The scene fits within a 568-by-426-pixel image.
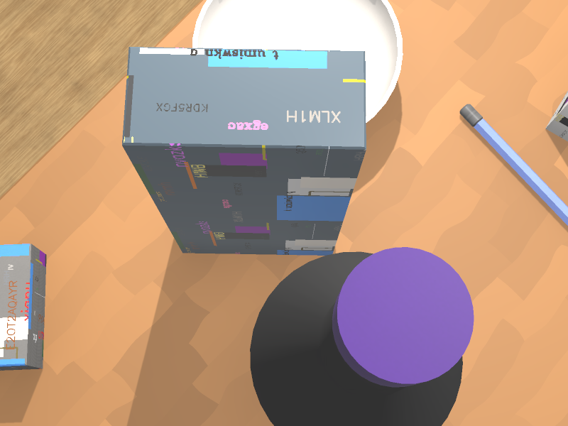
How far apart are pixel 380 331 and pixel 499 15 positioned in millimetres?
402

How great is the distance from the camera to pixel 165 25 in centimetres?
152.7

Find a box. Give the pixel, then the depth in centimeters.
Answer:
(247, 144), 29.7 centimeters

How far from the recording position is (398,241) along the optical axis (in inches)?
19.27

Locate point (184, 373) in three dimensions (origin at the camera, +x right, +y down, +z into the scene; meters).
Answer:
(-0.058, 0.093, 0.469)

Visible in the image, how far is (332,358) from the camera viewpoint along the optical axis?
21.4 cm

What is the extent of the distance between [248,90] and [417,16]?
0.853ft

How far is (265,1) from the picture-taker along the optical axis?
51.3 centimetres

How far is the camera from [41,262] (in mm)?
474

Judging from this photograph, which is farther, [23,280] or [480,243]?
[480,243]

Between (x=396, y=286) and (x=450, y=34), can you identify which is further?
(x=450, y=34)

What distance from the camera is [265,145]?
0.973ft

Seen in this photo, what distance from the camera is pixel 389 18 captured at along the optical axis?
486 mm

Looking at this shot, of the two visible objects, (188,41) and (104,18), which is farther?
(104,18)

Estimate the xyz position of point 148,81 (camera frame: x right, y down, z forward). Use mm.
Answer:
(-51, -49, 303)

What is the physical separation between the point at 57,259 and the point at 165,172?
18.5cm

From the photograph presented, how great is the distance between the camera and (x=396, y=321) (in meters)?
0.176

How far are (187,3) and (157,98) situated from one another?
4.250 ft
